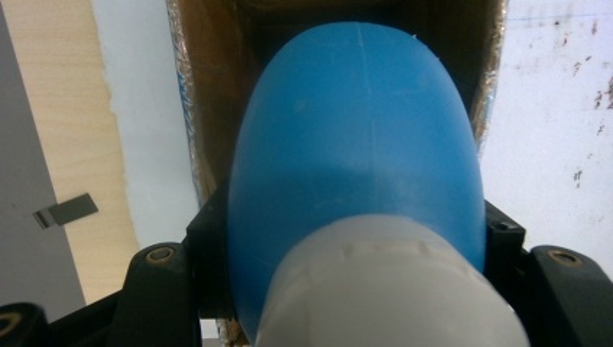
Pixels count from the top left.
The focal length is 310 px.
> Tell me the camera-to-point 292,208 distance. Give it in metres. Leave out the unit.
0.068
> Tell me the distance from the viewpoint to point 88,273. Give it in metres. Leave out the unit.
0.329
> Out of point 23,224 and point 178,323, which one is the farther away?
point 23,224
